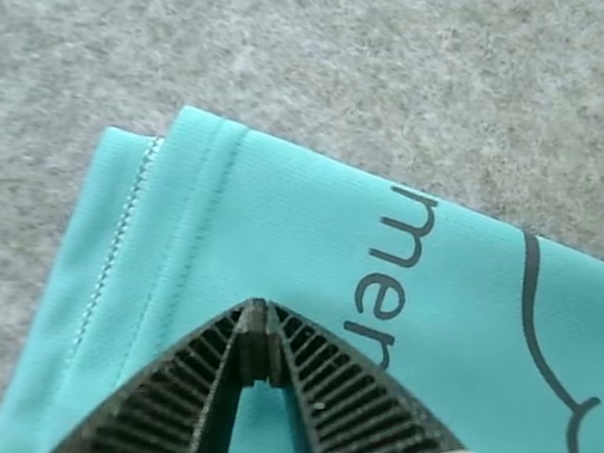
### What is the depth value of the surface at (x=209, y=248)? Roughly is fine. Spell it out.
Fourteen centimetres.

### What is the depth value of the surface at (x=83, y=153)? Roughly is fine. Spell it out.
Fifteen centimetres.

### What is the depth value of the surface at (x=227, y=210)? Roughly is fine. Spell it out.
Fourteen centimetres.

### What is the depth value of the surface at (x=53, y=185)? Roughly is fine. Spell it out.
Fourteen centimetres.

### What is the depth value of the surface at (x=274, y=342)? Roughly is fine. Spell it out.
Eleven centimetres.

### What is the depth value of the surface at (x=365, y=401)? Roughly is fine. Spell it out.
Nine centimetres.

### If you stretched a string from the surface at (x=83, y=153) straight to the surface at (x=274, y=342), how long would it be? Roughly is fine. Spell it out.
Eight centimetres.

### How far are the surface at (x=209, y=248) and the surface at (x=415, y=256) from each other? Roughly is fine. Spell it out.
Five centimetres.

